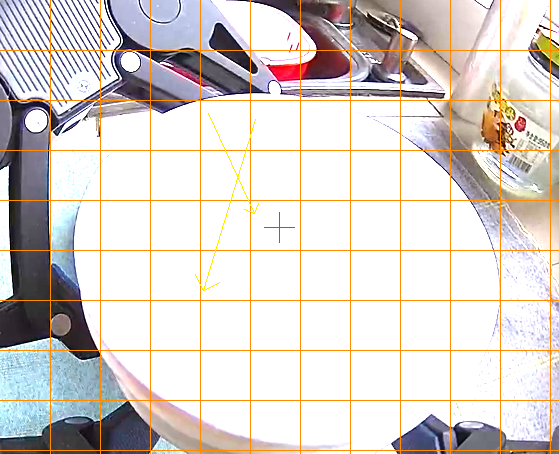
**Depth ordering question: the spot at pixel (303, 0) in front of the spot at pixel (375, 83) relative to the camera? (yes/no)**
No.

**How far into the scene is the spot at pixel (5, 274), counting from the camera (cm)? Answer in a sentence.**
The distance between the lens and the spot at pixel (5, 274) is 25.5 cm.

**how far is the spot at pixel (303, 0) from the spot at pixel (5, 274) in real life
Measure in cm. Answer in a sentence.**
Between the spot at pixel (5, 274) and the spot at pixel (303, 0), the distance is 52.1 cm.

